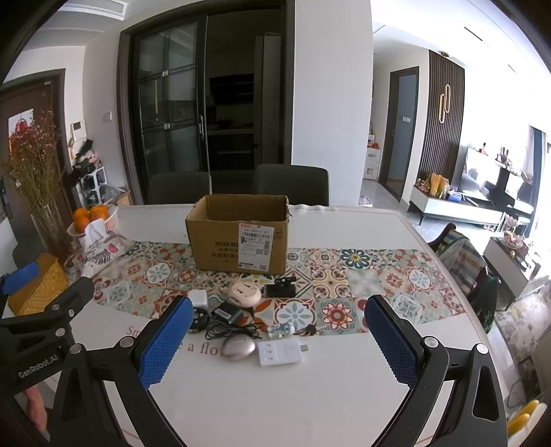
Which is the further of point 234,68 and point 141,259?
point 234,68

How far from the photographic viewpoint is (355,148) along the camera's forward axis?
1509mm

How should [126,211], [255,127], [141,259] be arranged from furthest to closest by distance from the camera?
[255,127] → [126,211] → [141,259]

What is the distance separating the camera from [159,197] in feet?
3.073

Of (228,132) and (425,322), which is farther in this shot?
(228,132)

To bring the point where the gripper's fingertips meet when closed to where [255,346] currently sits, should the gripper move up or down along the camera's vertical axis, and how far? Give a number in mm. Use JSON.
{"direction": "down", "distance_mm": 172}

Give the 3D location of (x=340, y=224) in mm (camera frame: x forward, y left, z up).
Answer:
(756, -228, 46)

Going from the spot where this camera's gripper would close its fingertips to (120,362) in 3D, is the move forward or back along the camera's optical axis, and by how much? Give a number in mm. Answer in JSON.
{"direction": "back", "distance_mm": 78}

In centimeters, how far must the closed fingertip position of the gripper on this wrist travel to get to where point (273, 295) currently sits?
34.9

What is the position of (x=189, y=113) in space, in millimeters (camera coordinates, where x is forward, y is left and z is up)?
(1470, 756, 1052)

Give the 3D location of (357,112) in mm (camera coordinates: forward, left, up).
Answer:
(1340, -601, 953)

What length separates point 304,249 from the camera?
0.624m

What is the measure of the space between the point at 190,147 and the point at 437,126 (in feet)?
9.565

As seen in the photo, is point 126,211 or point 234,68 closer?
point 126,211

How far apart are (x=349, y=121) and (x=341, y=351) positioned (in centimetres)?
157.1

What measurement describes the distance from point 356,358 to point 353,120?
1.596m

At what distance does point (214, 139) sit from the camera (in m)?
3.248

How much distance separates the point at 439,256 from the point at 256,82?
1.805 m

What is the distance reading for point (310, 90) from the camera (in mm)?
1270

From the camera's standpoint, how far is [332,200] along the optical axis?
5.815 feet

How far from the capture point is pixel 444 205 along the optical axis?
207.6cm

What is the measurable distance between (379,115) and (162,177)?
377.3 cm

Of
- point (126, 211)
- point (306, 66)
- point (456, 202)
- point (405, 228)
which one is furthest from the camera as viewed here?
point (456, 202)

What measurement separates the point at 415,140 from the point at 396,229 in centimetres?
241.8

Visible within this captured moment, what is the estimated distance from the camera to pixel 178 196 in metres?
0.929

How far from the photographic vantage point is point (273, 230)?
0.455m

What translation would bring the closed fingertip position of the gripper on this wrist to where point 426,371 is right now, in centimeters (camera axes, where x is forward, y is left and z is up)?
(-8.1, -5.0, -1.0)
